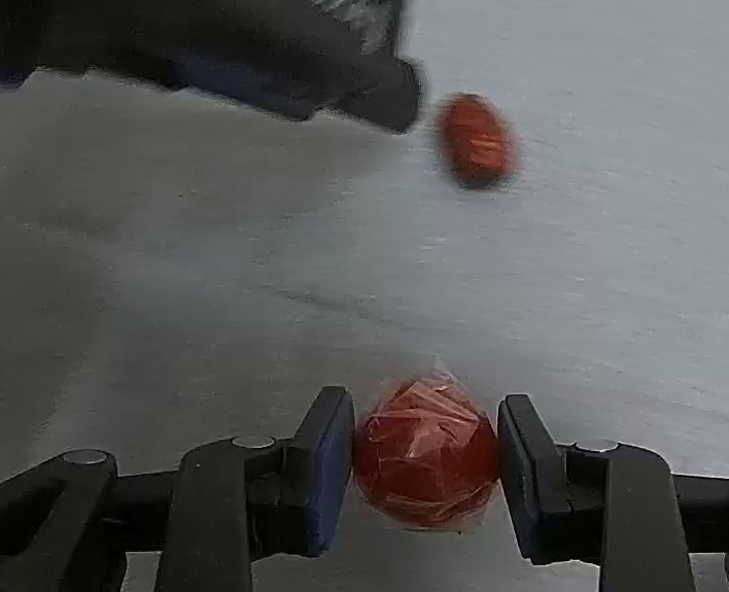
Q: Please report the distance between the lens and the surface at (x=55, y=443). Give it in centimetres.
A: 22.6 centimetres
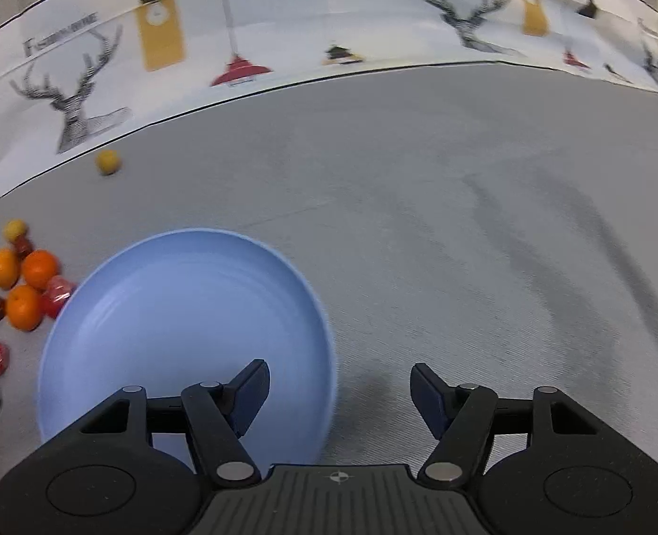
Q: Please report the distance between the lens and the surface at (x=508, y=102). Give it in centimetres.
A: 36.2 centimetres
